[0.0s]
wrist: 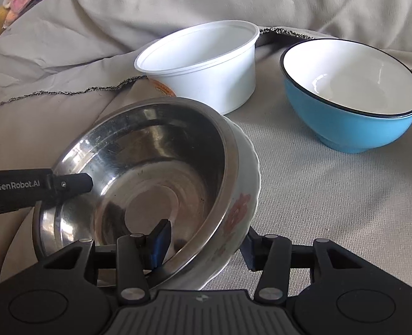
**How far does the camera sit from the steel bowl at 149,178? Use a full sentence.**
From the viewpoint of this photo, the steel bowl at 149,178 is 178 mm away.

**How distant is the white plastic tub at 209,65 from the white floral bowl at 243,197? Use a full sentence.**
Measured in 3D, the distance from the white floral bowl at 243,197 to the white plastic tub at 209,65 is 137 mm.

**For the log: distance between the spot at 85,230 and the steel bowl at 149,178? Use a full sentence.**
The segment joining the spot at 85,230 and the steel bowl at 149,178 has a length of 66 mm.

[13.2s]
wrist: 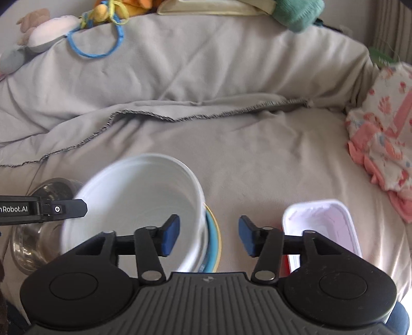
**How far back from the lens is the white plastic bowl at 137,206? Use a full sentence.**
The depth of the white plastic bowl at 137,206 is 165 mm.

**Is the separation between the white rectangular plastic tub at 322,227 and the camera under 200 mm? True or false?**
False.

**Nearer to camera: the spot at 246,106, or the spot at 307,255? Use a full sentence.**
Of the spot at 246,106 and the spot at 307,255, the lower depth value goes to the spot at 307,255.

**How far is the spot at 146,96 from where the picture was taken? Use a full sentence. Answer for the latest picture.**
In camera coordinates, the spot at 146,96 has a depth of 479 mm.

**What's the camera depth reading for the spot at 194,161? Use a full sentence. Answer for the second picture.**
The depth of the spot at 194,161 is 347 mm.

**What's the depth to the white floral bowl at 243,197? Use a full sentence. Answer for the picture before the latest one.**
Measured from the camera, the white floral bowl at 243,197 is 113 mm away.

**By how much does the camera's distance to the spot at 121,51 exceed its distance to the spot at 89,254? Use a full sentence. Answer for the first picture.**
The difference in camera distance, the spot at 121,51 minus the spot at 89,254, is 418 mm.

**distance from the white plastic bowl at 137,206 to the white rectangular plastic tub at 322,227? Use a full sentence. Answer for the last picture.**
The white plastic bowl at 137,206 and the white rectangular plastic tub at 322,227 are 262 mm apart.

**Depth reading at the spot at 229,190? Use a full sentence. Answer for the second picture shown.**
The range from the camera to the spot at 229,190 is 306 mm.

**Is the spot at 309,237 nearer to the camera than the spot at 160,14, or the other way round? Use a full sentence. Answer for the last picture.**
Depth-wise, of the spot at 160,14 and the spot at 309,237, the nearer is the spot at 309,237.

